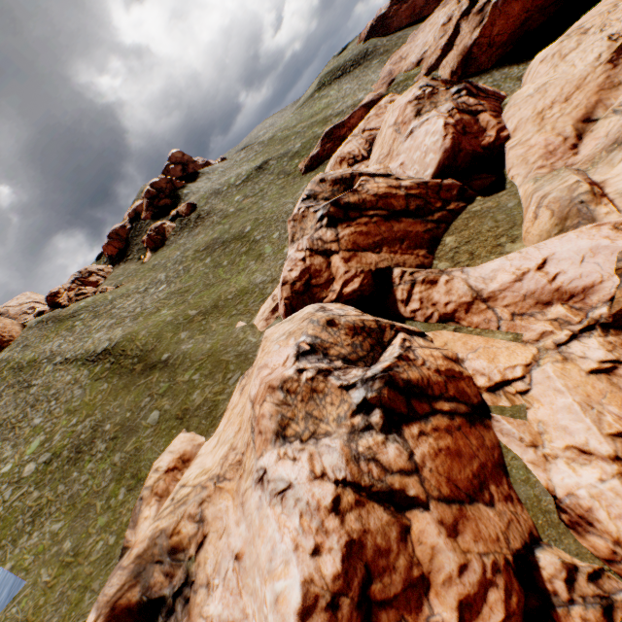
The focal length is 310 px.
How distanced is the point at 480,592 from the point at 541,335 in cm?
1084

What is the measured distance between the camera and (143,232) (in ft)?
208

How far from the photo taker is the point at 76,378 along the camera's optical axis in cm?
3484

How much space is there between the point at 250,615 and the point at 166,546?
6.01 m

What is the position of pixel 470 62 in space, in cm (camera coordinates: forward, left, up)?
(3781, -1944, 3019)

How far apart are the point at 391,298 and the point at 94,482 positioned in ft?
86.0

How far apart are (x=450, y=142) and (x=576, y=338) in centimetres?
1799

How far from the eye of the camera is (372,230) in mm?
22609

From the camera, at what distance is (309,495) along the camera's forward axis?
10117mm

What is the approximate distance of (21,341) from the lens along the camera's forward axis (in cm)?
4778

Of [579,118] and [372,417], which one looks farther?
[579,118]

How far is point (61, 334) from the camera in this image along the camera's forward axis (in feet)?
146

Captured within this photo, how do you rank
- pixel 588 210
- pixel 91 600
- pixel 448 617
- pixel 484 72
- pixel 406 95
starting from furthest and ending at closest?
pixel 484 72 → pixel 406 95 → pixel 91 600 → pixel 588 210 → pixel 448 617

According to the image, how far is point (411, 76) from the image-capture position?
4734 cm

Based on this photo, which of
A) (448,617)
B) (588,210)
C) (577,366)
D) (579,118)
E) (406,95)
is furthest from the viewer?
(406,95)

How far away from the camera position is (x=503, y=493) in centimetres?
1149

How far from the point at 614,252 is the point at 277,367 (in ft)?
51.9

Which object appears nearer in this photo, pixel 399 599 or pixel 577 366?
pixel 399 599

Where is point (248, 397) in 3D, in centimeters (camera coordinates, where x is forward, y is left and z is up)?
(1675, 338, -468)

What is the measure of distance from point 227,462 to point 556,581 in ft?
44.2

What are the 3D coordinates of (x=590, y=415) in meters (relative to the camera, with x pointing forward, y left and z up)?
(11.28, -10.14, -3.79)

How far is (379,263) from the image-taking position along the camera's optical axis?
21375 mm

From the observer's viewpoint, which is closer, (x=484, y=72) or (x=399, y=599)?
(x=399, y=599)
